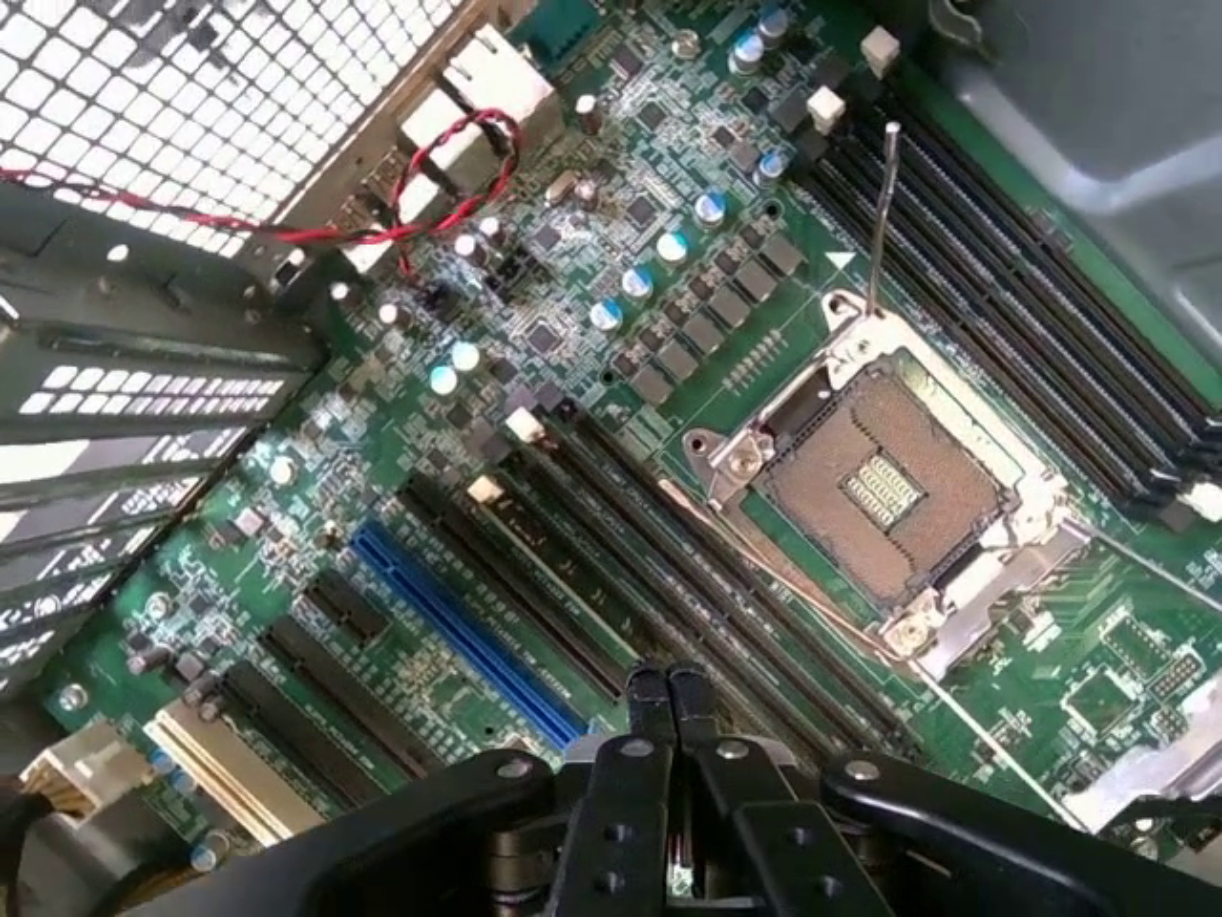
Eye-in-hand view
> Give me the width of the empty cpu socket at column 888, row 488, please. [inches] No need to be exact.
Roughly 2 in.
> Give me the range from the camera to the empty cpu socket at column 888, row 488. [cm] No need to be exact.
22 cm or so.
